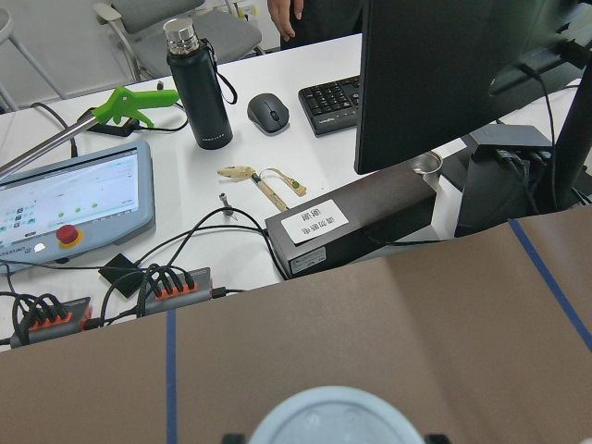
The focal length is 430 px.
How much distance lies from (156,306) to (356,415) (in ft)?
1.430

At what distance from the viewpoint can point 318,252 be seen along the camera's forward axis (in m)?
0.558

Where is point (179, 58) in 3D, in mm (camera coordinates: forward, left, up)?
(675, 185, 256)

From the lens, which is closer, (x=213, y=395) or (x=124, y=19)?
(x=213, y=395)

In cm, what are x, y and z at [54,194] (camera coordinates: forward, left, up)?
(73.6, 41.8, 4.5)

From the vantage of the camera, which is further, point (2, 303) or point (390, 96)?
point (2, 303)

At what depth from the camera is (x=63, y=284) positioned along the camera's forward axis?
64.1 centimetres

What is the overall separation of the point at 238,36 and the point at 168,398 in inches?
64.50

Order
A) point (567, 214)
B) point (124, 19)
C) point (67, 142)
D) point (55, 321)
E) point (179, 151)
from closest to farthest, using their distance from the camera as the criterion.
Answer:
point (567, 214) < point (55, 321) < point (179, 151) < point (67, 142) < point (124, 19)

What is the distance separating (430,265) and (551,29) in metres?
0.303

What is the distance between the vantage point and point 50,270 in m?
0.661

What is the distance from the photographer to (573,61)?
0.531 m

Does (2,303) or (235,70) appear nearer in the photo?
(2,303)

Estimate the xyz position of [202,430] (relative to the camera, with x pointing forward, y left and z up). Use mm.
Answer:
(391, 87, -192)

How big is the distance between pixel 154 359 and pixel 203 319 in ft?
0.204

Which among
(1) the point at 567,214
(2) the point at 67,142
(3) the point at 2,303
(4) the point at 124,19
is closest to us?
(1) the point at 567,214

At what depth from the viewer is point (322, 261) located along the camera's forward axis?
0.574 meters

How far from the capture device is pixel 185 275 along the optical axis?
0.566 meters

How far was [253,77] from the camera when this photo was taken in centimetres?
95.0

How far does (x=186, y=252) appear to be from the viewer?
25.87 inches

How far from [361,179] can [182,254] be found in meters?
0.293

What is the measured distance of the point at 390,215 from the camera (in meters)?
0.572

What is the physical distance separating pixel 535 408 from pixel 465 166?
41.5 cm
